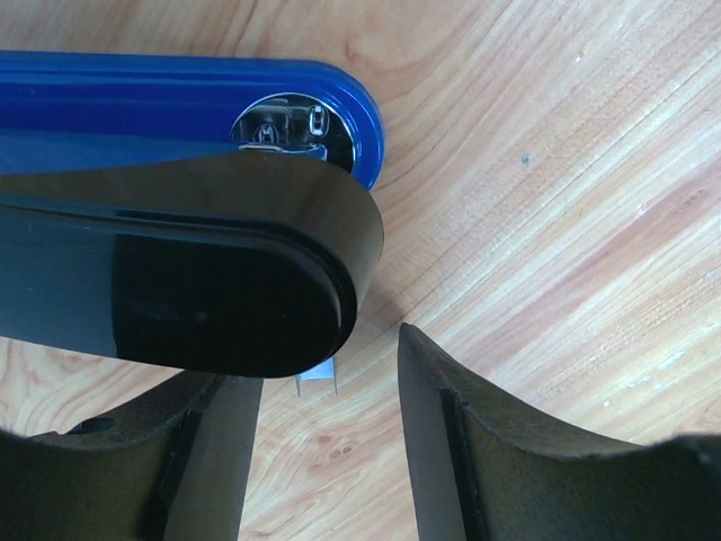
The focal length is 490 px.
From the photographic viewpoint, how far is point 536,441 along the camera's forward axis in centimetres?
6.8

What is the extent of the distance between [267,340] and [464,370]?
5.7 centimetres

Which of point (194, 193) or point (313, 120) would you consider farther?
point (313, 120)

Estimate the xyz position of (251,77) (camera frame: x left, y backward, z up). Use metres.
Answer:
(0.023, -0.100, 0.040)

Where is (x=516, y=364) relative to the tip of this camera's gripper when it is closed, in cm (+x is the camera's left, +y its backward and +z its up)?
(-6.2, -1.8, -1.3)

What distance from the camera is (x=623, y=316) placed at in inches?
6.20

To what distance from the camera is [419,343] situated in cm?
12.5

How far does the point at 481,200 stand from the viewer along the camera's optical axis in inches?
5.08

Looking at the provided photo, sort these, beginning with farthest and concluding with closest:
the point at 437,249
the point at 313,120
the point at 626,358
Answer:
the point at 626,358 > the point at 437,249 > the point at 313,120

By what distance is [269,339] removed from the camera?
6.4 cm

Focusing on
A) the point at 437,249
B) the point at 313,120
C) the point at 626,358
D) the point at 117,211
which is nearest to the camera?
the point at 117,211

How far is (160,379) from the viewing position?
159 mm

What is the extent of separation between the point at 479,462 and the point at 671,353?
132mm

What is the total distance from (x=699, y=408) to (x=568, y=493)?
0.177 m

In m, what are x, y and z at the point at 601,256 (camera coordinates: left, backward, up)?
(-0.069, -0.143, 0.004)

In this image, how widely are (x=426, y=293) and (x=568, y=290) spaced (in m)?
0.043

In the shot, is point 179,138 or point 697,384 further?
point 697,384

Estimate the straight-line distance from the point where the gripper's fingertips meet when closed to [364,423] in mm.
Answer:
50

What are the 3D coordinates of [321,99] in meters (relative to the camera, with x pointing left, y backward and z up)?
(0.008, -0.103, 0.036)

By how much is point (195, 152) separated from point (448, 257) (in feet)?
0.273

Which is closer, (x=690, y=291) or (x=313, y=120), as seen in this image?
(x=313, y=120)

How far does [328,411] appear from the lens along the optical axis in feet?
0.573

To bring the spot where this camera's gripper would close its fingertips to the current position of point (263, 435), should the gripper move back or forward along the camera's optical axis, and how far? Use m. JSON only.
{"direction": "forward", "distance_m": 0.032}

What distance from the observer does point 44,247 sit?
2.35 inches

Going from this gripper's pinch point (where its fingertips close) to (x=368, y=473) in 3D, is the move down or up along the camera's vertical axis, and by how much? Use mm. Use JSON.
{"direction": "down", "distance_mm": 65}

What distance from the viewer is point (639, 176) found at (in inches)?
5.06

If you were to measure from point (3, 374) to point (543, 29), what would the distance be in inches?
7.29
